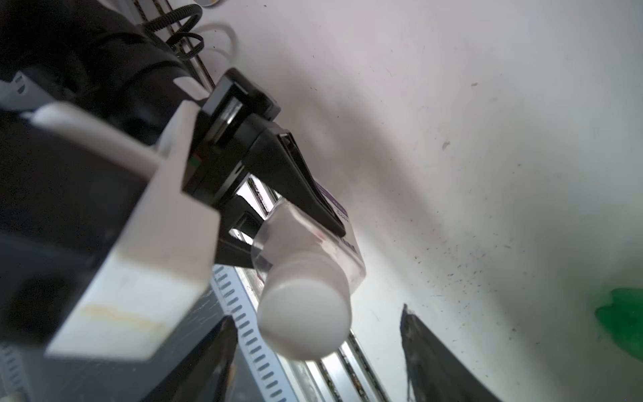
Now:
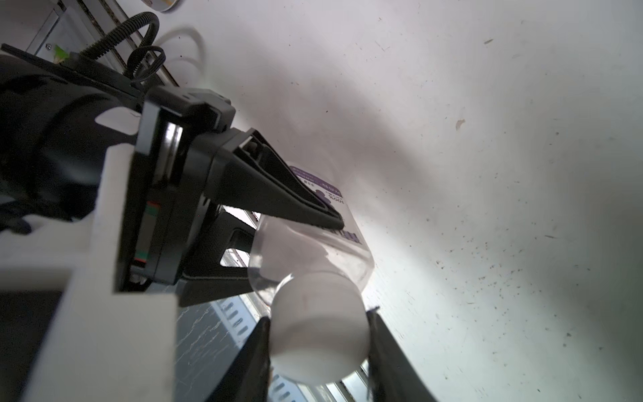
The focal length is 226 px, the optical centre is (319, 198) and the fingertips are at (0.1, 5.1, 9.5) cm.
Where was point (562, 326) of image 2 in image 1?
[509, 322]
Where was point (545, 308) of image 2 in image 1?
[498, 306]
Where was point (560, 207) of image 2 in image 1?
[516, 224]
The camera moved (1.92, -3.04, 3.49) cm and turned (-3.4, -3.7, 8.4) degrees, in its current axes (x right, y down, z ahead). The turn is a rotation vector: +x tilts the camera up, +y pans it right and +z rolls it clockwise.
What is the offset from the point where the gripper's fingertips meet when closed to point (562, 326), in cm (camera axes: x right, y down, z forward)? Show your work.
Match in image 1: (509, 322)
Lens distortion: small
Corrected for the turn = (509, 322) rotated by (3.4, 3.7, -8.4) degrees = (546, 281)
Parallax in y = 281 - 326 = -45 px
Pixels from centre = 281 - 198 = 83 px
Depth = (focal length · move down - pixels from centre · move ahead) / parallax = (226 · (-3.04) - 83 · 3.49) / (-45) = (-687.04 - 289.67) / (-45) = -976.71 / (-45) = 21.7 cm
Right of the camera ≈ 23.4 cm
Down from the camera ≈ 11.5 cm
From the fingertips = (right, down, depth) - fingertips = (23.4, 11.5, 21.7) - (0.1, 5.1, 9.5) = (23.3, 6.4, 12.2) cm
Would the fingertips close on that exact spot? no
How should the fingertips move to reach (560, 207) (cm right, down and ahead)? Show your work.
Match in image 1: (516, 224)
Lens distortion: small, but non-square pixels can throw off triangulation
Depth by eye ≈ 21.2 cm
Right of the camera = (x - centre x) · depth / focal length = (560 - 319) · 21.2 / 226 = 22.6 cm
Down from the camera = (y - centre y) · depth / focal length = (207 - 198) · 21.2 / 226 = 0.8 cm
From the fingertips = (right, down, depth) - fingertips = (22.6, 0.8, 21.2) - (0.1, 5.1, 9.5) = (22.5, -4.3, 11.7) cm
Would the fingertips close on that exact spot? no
